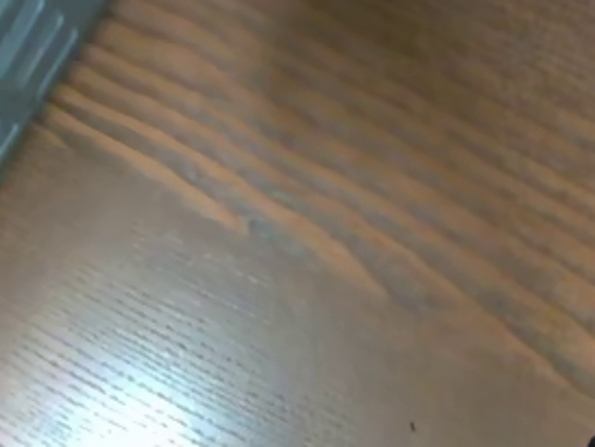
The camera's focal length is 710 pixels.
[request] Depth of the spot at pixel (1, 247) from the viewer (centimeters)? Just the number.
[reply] 27.1
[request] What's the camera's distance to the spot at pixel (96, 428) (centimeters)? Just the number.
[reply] 27.3
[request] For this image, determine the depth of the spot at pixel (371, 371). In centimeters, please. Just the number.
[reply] 27.5
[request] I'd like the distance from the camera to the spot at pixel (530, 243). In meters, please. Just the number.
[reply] 0.276
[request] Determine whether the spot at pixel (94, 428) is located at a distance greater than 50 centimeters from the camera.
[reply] no
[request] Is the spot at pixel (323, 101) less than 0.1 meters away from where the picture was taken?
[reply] no
